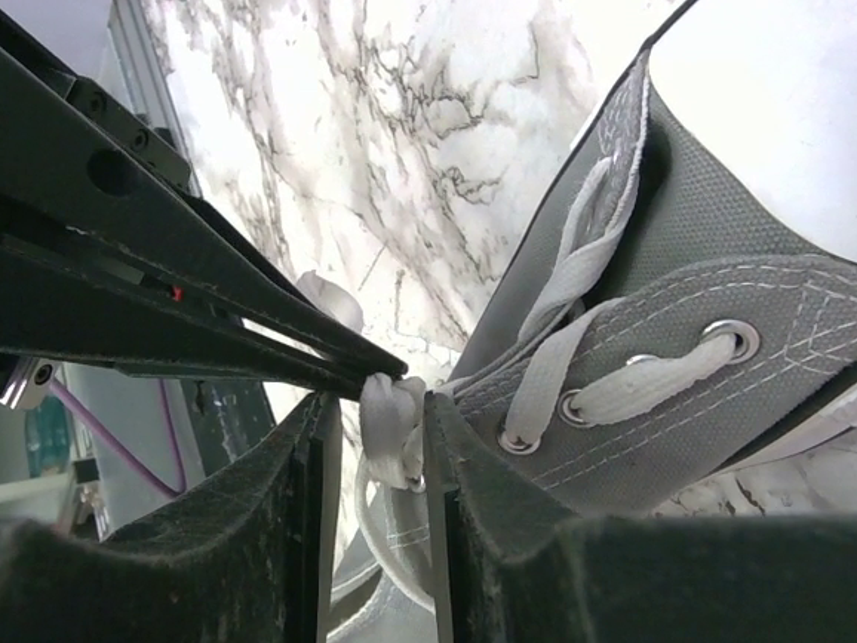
Because of the light sneaker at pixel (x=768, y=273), which side of the frame is the risky lane, right or left?
right

Suppose someone pokes the light sneaker so it slides left in the picture; does it go away from the centre or toward the centre of the frame?
toward the centre

Counting everything to the gripper's right as seen by the camera, is the top metal eyelet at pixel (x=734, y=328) one of the things counted?
yes

Which side should I shove the top metal eyelet from, left or right, so it slides out of the frame across the closer side edge?
left

